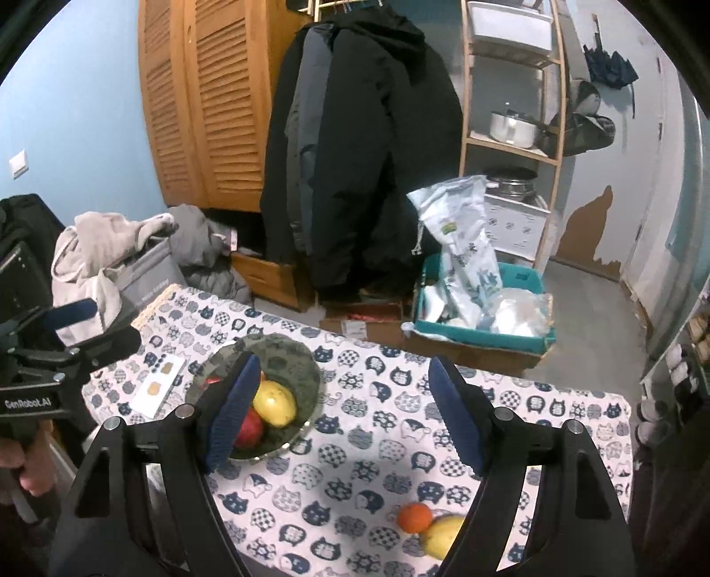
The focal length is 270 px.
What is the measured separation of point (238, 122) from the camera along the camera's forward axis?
69.6cm

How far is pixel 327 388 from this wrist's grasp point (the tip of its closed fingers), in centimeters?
33.6

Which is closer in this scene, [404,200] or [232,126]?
[404,200]

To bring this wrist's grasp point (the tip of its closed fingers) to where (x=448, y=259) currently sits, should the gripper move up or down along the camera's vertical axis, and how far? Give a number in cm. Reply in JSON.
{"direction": "up", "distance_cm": 10.0}

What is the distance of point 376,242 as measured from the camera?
2.430 ft

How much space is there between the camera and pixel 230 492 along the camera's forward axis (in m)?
0.294

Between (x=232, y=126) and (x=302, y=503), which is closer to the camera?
(x=302, y=503)

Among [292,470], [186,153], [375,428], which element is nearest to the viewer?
[292,470]

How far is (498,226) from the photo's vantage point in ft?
2.253

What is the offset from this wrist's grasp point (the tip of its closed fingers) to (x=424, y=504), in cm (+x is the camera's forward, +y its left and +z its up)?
(13.3, -10.4, -24.7)

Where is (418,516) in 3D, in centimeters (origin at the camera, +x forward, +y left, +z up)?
(24.3, -9.4, -28.6)

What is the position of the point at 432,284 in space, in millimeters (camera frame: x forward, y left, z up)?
(722, -243, 8)

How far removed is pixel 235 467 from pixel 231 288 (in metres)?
0.835

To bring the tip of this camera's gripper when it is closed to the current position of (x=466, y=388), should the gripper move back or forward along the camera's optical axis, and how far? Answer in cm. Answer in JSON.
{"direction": "back", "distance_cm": 4.4}

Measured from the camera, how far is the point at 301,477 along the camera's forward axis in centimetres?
30.9

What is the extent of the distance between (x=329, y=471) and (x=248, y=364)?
0.310 meters

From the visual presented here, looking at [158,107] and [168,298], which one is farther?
[158,107]

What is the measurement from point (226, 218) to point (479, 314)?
3.438 ft

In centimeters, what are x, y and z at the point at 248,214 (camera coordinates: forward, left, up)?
(112.0, 41.3, 31.8)

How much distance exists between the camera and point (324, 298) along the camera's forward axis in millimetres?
1039

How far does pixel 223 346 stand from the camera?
1.602 ft

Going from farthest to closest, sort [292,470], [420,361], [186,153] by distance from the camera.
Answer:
1. [186,153]
2. [420,361]
3. [292,470]

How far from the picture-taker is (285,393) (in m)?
0.386

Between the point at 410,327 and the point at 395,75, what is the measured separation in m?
0.604

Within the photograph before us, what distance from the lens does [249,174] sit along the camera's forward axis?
0.804 metres

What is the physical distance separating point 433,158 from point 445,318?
0.402 meters

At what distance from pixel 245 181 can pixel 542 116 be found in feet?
3.567
